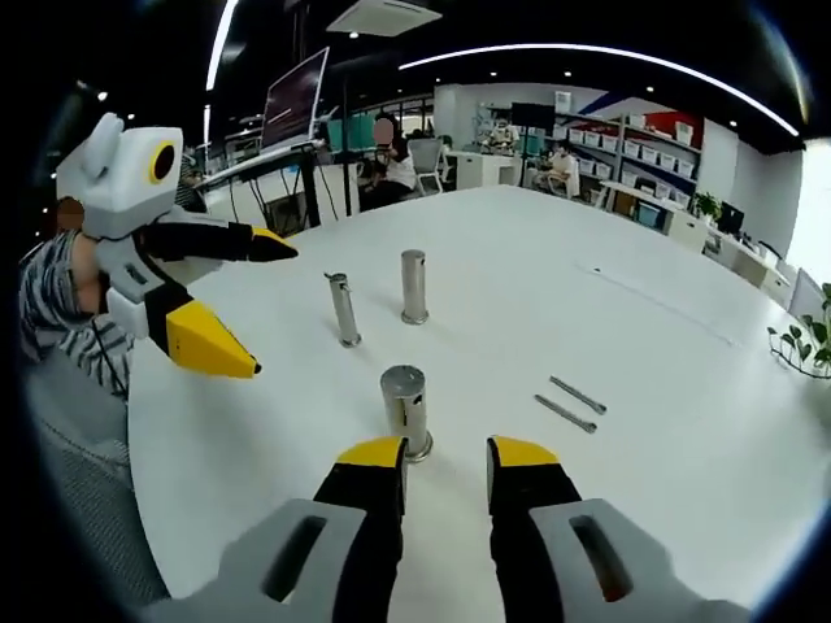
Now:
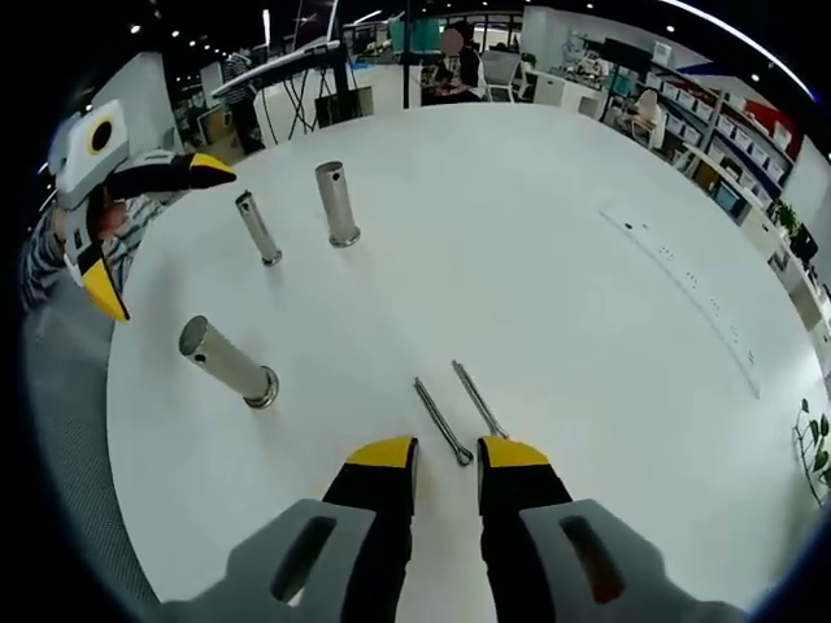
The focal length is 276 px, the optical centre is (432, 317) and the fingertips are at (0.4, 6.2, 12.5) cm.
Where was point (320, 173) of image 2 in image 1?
[405, 258]
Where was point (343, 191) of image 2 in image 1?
[421, 275]
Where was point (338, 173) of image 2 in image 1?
[423, 259]
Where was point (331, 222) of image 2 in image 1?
[409, 303]
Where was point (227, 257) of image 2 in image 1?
[303, 341]
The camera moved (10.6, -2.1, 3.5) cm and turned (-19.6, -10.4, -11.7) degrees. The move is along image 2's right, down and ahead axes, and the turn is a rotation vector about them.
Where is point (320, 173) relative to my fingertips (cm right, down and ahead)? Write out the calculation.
In image 1: (405, 258)
Lens distortion: too large to triangulate
Depth: about 15.2 cm
Right of the camera: about -7.4 cm
Down from the camera: about -9.5 cm
From the fingertips = (right, down, depth) - fingertips = (-7.4, -9.5, 15.2) - (0.4, 6.2, 12.5) = (-7.8, -15.7, 2.7) cm
Between the fingers? no
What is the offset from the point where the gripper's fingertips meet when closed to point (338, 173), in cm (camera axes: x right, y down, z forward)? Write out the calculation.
In image 1: (423, 259)
Lens distortion: too large to triangulate
Depth: about 15.3 cm
Right of the camera: about -6.1 cm
Down from the camera: about -9.3 cm
From the fingertips = (right, down, depth) - fingertips = (-6.1, -9.3, 15.3) - (0.4, 6.2, 12.5) = (-6.5, -15.5, 2.8) cm
Between the fingers? no
